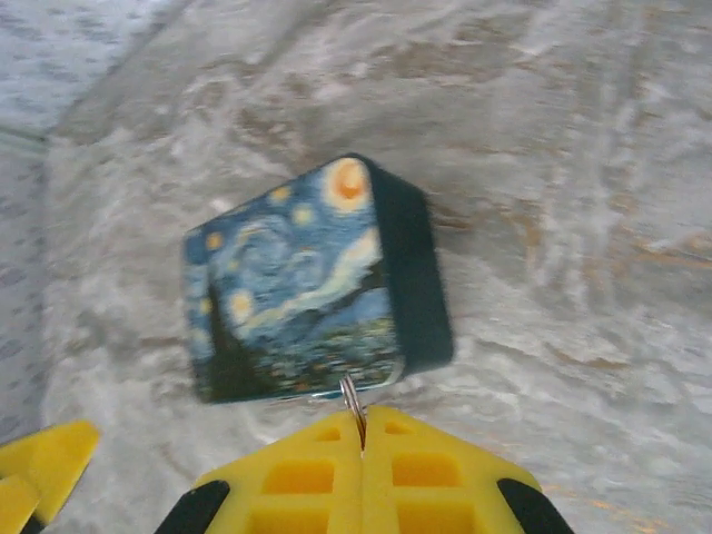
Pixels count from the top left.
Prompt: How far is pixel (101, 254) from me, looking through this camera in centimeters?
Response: 56.8 cm.

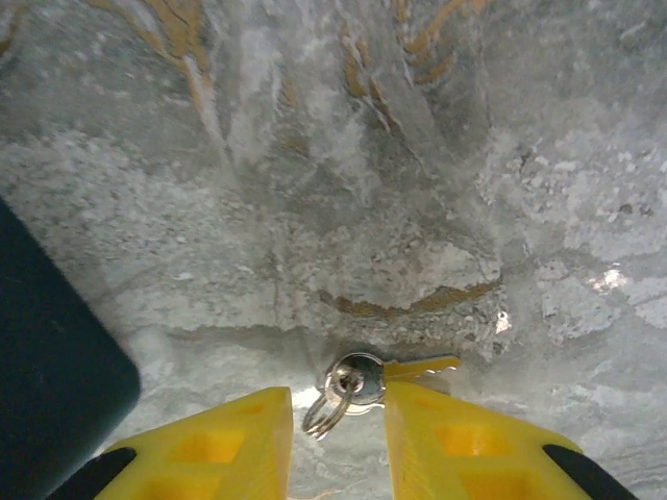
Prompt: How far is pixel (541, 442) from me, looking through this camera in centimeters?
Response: 6.4 cm.

